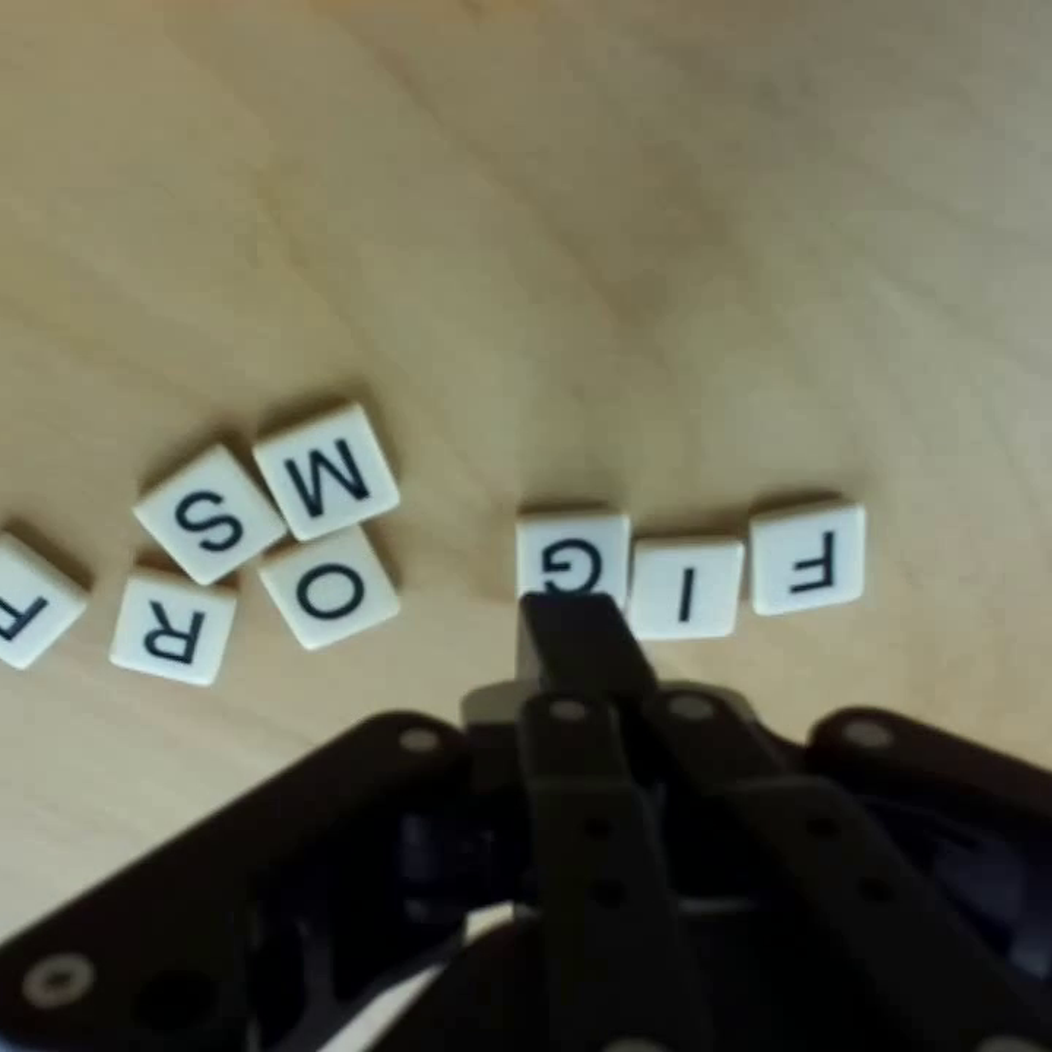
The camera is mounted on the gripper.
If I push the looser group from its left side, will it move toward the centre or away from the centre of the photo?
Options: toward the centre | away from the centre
toward the centre
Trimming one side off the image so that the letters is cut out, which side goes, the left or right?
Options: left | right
left
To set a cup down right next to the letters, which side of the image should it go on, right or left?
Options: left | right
left
